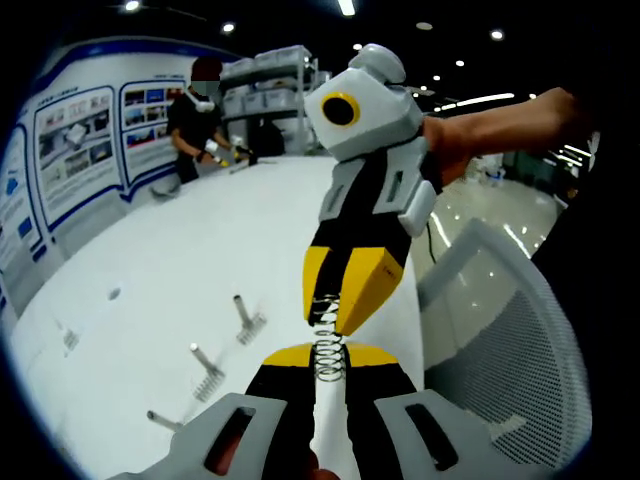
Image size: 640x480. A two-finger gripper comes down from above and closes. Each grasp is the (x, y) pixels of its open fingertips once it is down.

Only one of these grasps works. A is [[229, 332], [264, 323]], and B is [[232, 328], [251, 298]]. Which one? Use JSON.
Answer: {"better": "B", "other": "misses"}

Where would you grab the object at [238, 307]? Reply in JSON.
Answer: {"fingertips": [[237, 328], [247, 299]]}

